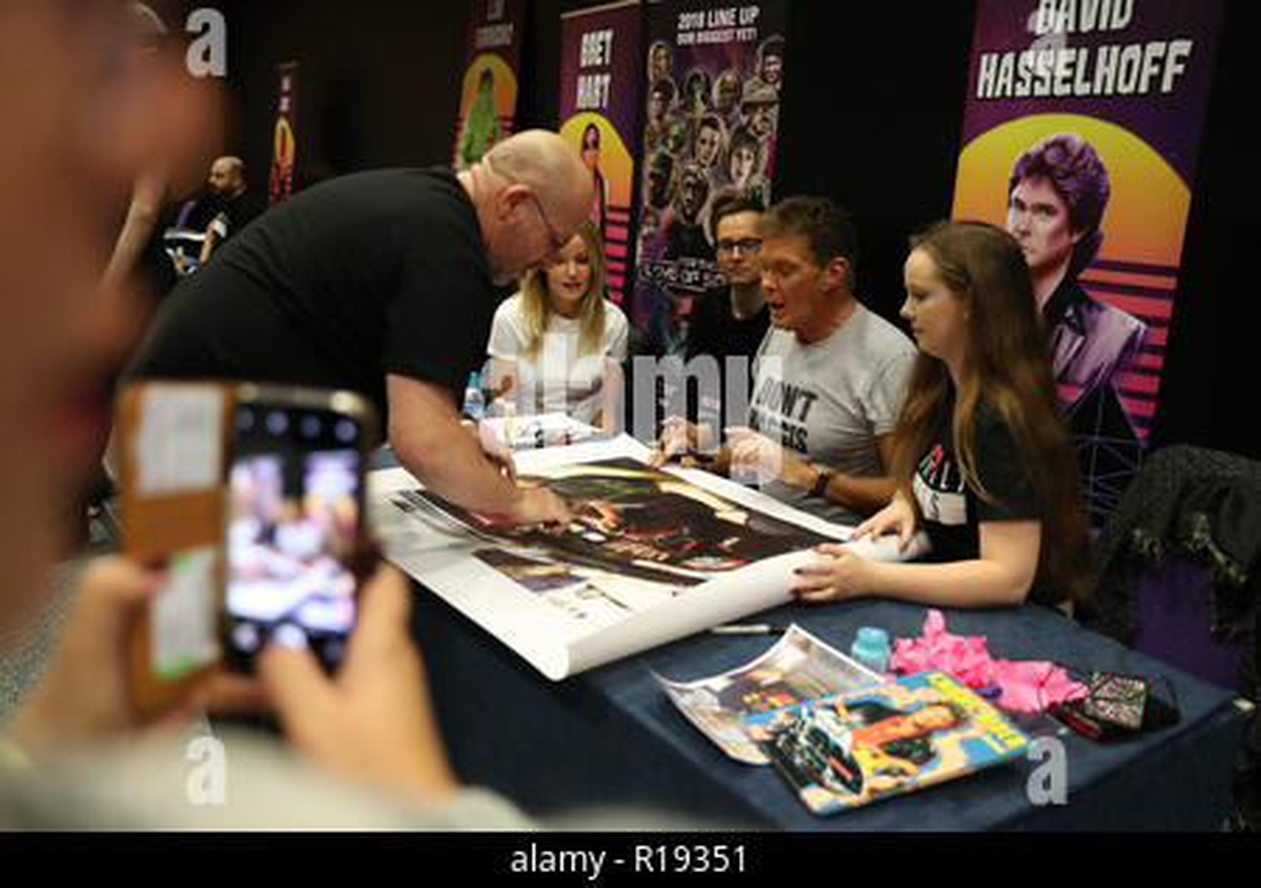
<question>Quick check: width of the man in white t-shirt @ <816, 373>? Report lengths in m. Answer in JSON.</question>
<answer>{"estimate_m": 0.54}</answer>
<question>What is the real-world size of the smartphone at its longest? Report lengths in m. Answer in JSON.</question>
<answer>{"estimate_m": 0.16}</answer>
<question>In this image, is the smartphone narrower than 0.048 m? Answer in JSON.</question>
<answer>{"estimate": false}</answer>
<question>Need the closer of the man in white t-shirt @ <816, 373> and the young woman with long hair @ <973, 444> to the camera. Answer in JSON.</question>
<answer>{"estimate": "young woman with long hair"}</answer>
